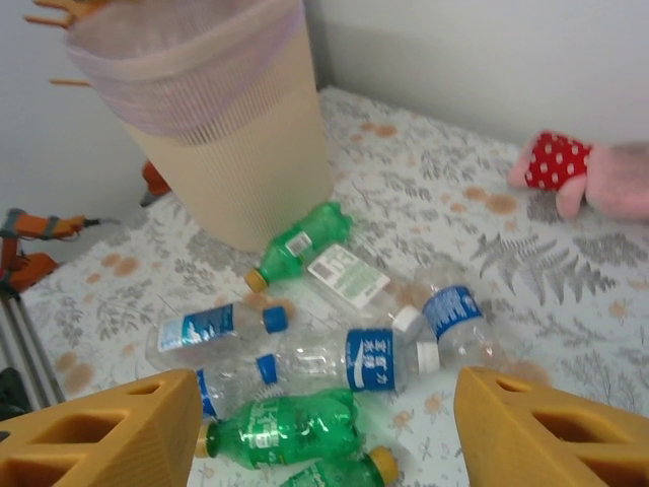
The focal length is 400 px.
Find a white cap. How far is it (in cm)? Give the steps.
Pixel: (427, 349)
Opposite edges: (426, 341), (430, 372)
Apparent size = sqrt((430 - 426)**2 + (372 - 341)**2) = 31 px
True size ~ 3.0 cm
Depth = focal length * true size / apparent size = 400 * 3.0 / 31 = 38.7 cm
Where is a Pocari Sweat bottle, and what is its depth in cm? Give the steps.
Pixel: (467, 342)
Opposite edges: (434, 332), (479, 309)
Apparent size = sqrt((479 - 434)**2 + (332 - 309)**2) = 51 px
True size ~ 4.9 cm
Depth = focal length * true size / apparent size = 400 * 4.9 / 51 = 38.4 cm
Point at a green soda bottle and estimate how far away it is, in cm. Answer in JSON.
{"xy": [377, 469], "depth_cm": 34.3}
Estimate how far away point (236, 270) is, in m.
0.575
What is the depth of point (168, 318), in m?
0.542
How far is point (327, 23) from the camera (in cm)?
85.6
